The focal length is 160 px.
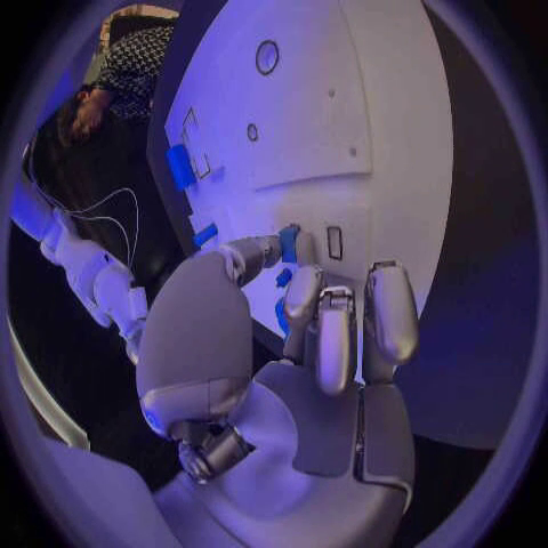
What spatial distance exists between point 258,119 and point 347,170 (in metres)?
0.08

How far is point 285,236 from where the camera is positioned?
0.423 feet

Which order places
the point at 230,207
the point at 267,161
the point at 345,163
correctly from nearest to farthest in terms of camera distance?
the point at 345,163 < the point at 267,161 < the point at 230,207

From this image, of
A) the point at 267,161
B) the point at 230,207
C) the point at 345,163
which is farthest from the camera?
the point at 230,207

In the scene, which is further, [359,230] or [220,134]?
[220,134]

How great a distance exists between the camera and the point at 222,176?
0.17 meters

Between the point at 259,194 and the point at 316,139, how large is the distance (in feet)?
0.25

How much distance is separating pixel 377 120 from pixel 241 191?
141 mm

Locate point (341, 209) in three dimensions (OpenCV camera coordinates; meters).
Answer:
(0.046, -0.037, 0.100)

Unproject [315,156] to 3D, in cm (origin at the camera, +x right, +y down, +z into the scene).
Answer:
(2.6, -6.3, 9.1)

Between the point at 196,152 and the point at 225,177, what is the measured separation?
0.05 m

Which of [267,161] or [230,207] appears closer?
[267,161]

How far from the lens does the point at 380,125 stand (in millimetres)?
61

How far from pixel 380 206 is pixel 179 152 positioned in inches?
10.56

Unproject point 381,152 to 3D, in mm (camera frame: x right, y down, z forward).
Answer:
(63, -58, 68)

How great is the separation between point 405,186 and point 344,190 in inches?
1.64

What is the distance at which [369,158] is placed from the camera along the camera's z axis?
71 mm

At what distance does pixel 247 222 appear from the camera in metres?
0.18

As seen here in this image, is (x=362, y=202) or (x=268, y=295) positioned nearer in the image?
(x=362, y=202)

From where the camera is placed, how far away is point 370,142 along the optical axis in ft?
0.23

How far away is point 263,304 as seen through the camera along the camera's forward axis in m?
0.28

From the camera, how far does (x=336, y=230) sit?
0.363 ft

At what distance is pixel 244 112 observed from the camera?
0.341ft
